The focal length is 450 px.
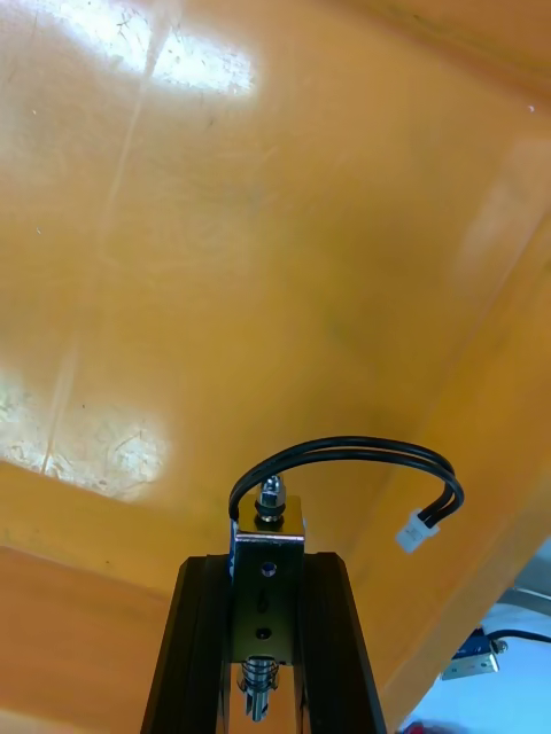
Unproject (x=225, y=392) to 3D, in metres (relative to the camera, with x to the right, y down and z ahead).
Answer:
(-0.017, 0.016, 0.193)

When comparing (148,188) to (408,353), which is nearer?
(148,188)

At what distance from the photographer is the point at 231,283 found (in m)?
0.18

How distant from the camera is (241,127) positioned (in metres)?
0.16

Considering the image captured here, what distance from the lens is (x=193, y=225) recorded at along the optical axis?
16.9 centimetres

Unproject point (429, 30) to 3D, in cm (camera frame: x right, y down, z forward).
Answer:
(5.4, -10.6, 14.4)

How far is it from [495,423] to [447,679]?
0.17 metres

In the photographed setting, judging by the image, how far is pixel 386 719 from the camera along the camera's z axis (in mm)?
169

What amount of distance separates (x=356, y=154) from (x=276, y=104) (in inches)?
1.29

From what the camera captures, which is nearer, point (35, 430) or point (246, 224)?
point (246, 224)

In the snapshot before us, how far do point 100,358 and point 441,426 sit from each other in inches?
5.70

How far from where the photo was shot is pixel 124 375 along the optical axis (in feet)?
0.63

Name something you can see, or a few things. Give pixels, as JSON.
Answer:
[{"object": "looped black lead", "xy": [346, 450]}]

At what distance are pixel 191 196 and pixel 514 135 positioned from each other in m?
0.12

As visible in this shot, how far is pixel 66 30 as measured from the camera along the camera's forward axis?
0.484 feet

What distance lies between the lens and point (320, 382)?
19.1 cm

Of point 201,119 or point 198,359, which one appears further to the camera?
point 198,359

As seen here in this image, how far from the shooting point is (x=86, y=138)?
15.9 centimetres
